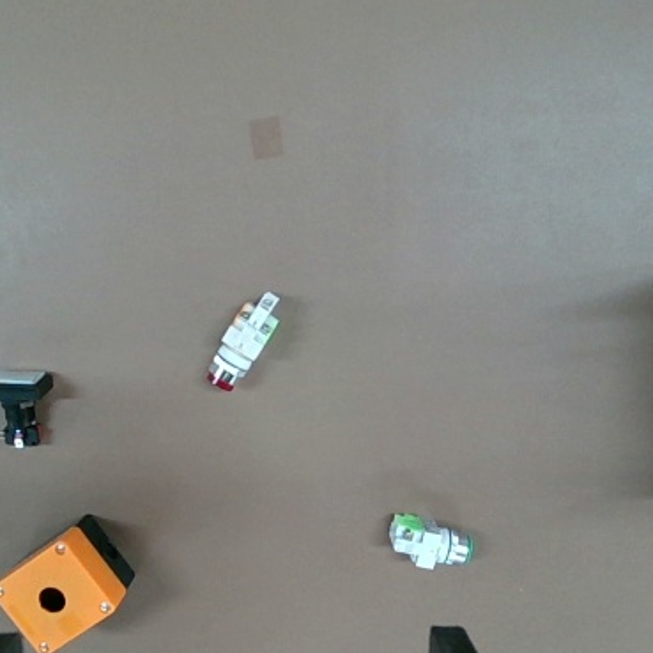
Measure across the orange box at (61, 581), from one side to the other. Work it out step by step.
Real size ≈ 7.3 cm
Edge pixels: (40, 551), (94, 625)
Apparent size = √((94 − 40)² + (625 − 551)²) = 92 px
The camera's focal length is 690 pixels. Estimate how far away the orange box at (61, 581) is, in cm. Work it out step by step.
Depth = focal length × real size ÷ apparent size = 690 × 7.3 ÷ 92 = 54.8 cm
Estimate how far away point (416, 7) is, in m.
0.51
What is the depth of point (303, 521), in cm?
58.5
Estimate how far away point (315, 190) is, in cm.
53.5
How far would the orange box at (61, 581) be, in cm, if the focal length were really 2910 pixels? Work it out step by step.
Depth = focal length × real size ÷ apparent size = 2910 × 7.3 ÷ 92 = 230.9 cm
